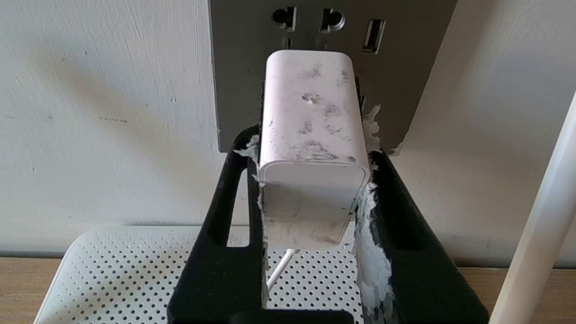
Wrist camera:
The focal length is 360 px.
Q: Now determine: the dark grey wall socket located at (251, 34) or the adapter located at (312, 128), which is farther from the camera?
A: The dark grey wall socket
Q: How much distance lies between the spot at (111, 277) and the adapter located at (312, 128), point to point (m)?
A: 0.155 m
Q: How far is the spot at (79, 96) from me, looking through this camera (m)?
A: 0.160 m
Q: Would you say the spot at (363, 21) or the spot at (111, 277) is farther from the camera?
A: The spot at (111, 277)
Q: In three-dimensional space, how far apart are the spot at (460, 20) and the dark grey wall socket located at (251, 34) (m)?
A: 0.081 m
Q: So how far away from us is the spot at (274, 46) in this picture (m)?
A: 0.137 m
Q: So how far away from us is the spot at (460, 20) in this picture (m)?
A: 0.140 m
